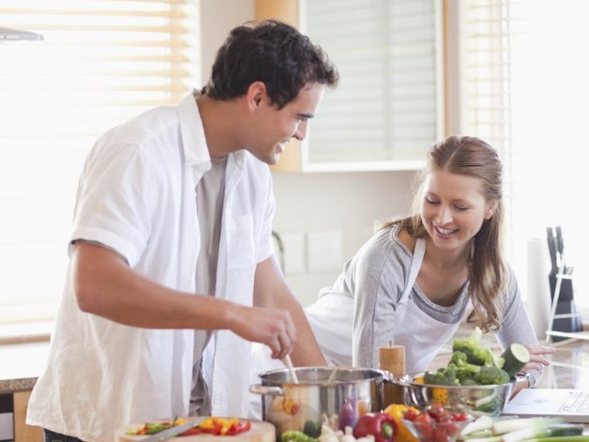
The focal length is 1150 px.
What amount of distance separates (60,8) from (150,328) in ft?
6.50

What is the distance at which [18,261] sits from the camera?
3619 mm

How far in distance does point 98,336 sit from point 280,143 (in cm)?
49

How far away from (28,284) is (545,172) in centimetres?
172

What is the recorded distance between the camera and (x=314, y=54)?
209 cm

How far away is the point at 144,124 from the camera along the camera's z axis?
2.07m

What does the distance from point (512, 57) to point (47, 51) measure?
153cm

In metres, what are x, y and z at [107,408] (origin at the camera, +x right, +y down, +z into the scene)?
(-0.35, 0.35, 2.14)

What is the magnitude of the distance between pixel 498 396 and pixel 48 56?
215cm

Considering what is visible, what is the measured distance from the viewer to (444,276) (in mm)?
2641

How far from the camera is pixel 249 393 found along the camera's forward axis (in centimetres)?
237

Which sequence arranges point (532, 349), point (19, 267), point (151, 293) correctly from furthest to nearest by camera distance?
point (19, 267) > point (532, 349) > point (151, 293)

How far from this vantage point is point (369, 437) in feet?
6.10

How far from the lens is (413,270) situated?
2580 millimetres

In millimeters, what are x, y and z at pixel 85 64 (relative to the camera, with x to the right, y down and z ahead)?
(-674, -503, 3703)

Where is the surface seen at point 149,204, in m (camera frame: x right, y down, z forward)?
(-0.25, -0.03, 2.01)

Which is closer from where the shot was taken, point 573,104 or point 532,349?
point 532,349

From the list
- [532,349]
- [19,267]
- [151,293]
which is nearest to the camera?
[151,293]

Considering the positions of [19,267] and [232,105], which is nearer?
[232,105]

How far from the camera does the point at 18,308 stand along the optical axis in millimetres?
3611

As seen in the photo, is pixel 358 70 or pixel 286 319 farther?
pixel 358 70

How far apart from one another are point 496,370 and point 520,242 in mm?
1928

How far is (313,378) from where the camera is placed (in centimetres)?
208
